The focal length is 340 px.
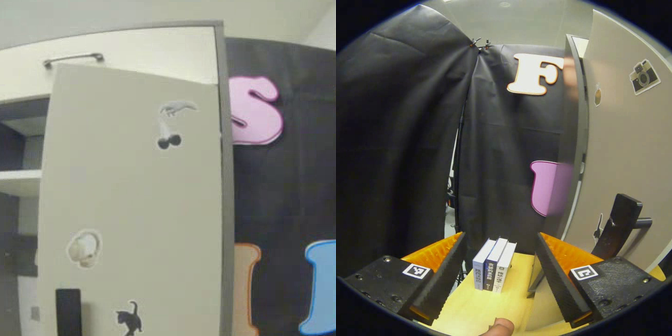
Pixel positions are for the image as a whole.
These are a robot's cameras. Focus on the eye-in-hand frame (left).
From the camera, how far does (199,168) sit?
0.486 m

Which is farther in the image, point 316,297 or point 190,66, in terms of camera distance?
point 316,297

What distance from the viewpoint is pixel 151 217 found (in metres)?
0.449

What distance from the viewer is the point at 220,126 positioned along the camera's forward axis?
20.15 inches

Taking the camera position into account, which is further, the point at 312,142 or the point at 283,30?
the point at 283,30

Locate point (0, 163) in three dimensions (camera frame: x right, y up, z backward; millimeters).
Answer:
(-369, 21, -666)

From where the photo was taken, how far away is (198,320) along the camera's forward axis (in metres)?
0.432

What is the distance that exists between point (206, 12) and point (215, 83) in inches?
83.75

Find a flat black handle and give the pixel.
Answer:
[68, 321]

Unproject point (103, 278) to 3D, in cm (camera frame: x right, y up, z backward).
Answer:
(-8.8, -16.6, -41.1)

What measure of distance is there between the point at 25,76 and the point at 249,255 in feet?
2.286

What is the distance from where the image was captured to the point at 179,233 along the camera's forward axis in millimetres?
457

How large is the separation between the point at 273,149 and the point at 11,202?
27.05 inches

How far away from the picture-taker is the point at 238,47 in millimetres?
983

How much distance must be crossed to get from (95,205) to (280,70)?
79.0cm

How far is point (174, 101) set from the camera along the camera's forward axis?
498mm

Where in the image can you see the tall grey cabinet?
(88, 250)

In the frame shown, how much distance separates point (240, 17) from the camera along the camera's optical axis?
2.334 meters

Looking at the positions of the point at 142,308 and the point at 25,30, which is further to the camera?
the point at 25,30
